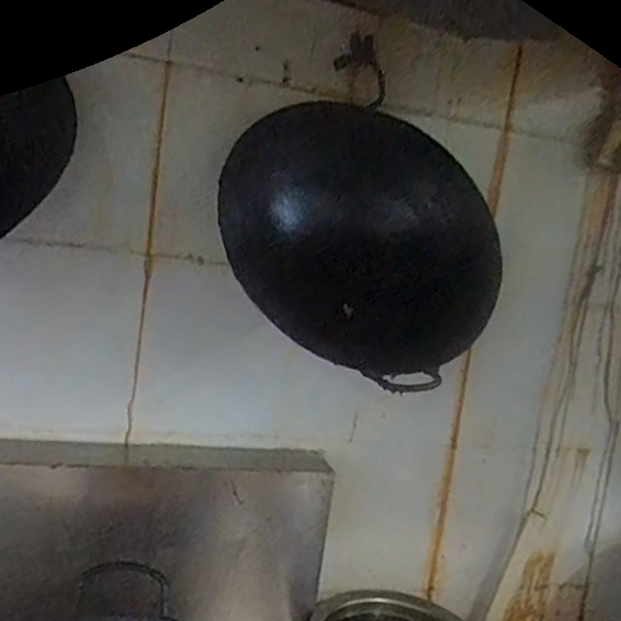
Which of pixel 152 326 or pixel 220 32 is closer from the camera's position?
pixel 220 32

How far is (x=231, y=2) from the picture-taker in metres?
1.035

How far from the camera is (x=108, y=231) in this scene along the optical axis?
1078mm

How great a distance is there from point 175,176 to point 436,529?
3.179ft

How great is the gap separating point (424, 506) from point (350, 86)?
2.980ft

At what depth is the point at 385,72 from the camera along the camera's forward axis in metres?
1.152

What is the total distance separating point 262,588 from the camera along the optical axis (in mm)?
1270

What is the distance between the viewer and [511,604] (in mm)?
1617

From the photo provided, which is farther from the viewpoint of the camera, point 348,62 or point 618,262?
point 618,262

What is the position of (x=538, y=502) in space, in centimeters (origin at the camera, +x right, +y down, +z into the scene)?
(55.6, 46.8, 159.8)

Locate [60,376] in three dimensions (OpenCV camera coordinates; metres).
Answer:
(-0.422, 0.112, 1.107)

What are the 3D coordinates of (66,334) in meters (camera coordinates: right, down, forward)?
(-0.409, 0.039, 1.096)

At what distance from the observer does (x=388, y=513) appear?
1406 millimetres

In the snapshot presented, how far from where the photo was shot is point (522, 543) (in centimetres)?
161.2

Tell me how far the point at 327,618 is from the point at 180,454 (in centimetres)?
43.6

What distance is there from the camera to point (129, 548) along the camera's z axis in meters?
1.092

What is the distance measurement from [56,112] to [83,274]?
1.031ft

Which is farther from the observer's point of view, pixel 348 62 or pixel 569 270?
pixel 569 270

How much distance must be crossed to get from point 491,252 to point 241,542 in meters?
0.682

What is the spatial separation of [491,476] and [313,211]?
79.4 centimetres

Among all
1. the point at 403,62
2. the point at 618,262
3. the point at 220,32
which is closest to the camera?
the point at 220,32

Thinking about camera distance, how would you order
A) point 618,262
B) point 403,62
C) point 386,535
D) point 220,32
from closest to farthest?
point 220,32 → point 403,62 → point 386,535 → point 618,262

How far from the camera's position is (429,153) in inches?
46.79
